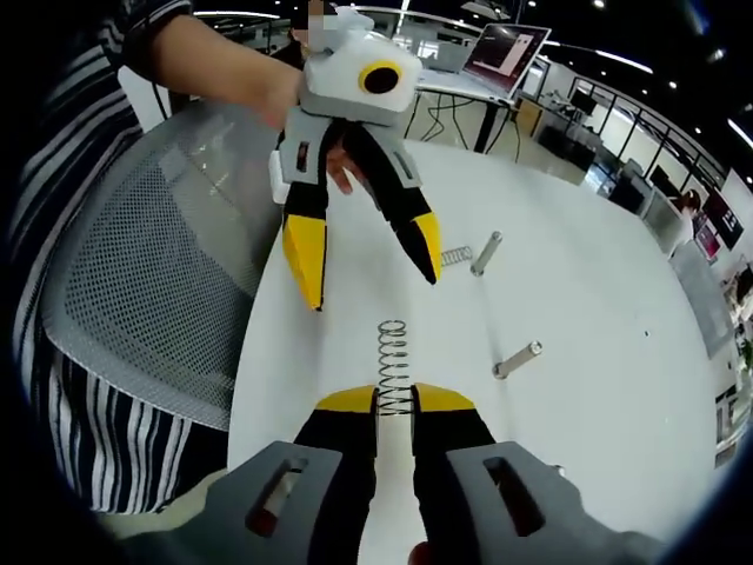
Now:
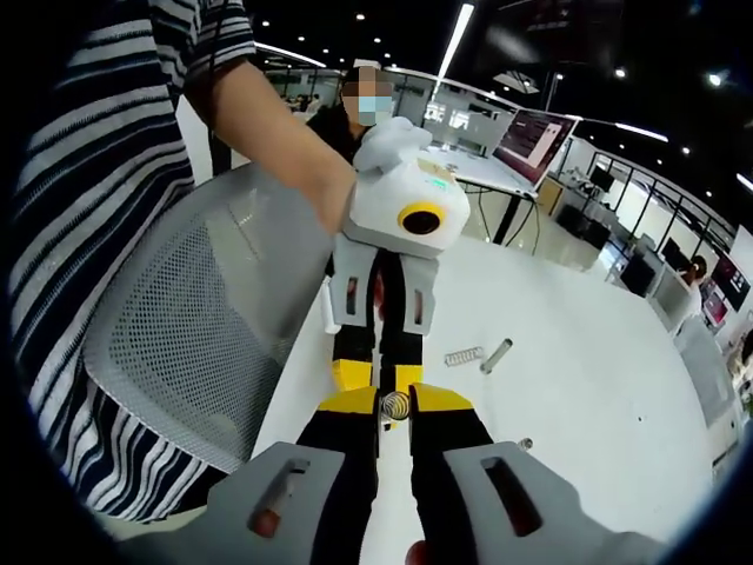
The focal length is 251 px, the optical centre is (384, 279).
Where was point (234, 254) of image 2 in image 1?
[192, 191]
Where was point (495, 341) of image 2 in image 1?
[484, 238]
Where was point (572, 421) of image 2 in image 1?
[579, 329]
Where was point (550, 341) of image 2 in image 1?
[544, 244]
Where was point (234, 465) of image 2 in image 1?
[218, 416]
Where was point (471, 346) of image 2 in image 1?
[459, 246]
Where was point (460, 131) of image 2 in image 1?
[430, 60]
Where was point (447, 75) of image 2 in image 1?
[411, 8]
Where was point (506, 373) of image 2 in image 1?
[501, 275]
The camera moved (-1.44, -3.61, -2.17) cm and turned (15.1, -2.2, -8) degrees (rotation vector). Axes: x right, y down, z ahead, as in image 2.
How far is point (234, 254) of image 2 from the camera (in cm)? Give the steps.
Same point in image 1: (192, 191)
Lens distortion: too large to triangulate
Estimated depth ≈ 24.0 cm
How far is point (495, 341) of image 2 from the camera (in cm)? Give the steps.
Same point in image 1: (484, 238)
Lens distortion: too large to triangulate
Estimated depth ≈ 32.2 cm
